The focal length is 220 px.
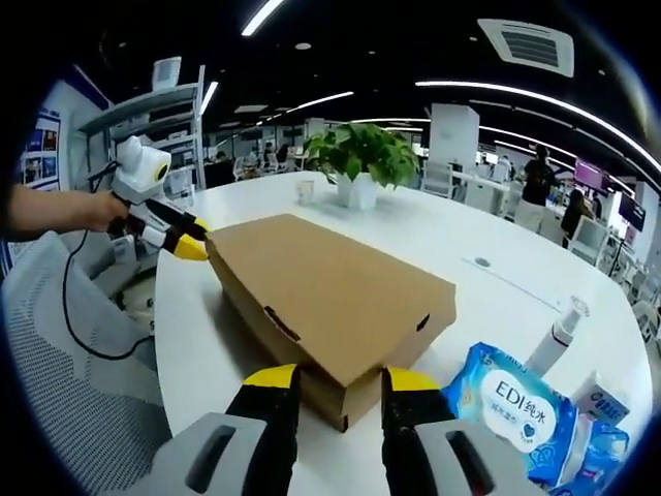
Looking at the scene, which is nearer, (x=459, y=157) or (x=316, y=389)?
(x=316, y=389)

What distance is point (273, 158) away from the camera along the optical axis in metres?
4.997

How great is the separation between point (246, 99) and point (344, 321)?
6192 mm

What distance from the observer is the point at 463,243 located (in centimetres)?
51.1

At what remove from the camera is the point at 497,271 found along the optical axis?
391 mm

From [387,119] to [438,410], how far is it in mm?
6339

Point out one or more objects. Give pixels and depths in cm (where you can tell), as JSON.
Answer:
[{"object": "box", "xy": [331, 283], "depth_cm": 16.8}, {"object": "blue tissue pack", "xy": [510, 408]}, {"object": "potted green plant", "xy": [360, 154], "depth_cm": 57.8}, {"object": "grey mesh chair", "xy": [61, 362]}, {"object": "white spray bottle", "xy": [558, 336]}]

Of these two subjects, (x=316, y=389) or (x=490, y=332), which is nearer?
(x=316, y=389)

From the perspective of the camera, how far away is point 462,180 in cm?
280.9

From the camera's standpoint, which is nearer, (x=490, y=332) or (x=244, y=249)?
(x=244, y=249)

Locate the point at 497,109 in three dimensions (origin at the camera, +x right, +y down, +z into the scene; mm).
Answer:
(3787, -3785, 3187)

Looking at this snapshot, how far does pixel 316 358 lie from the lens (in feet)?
0.342

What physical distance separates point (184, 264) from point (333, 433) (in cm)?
44.3

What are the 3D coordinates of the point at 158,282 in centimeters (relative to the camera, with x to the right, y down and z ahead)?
(-36.8, 3.4, 32.9)

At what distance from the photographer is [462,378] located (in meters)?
0.155

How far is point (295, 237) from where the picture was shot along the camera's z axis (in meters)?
0.255

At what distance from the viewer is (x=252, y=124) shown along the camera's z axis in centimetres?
512.5

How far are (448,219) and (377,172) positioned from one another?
0.305 meters
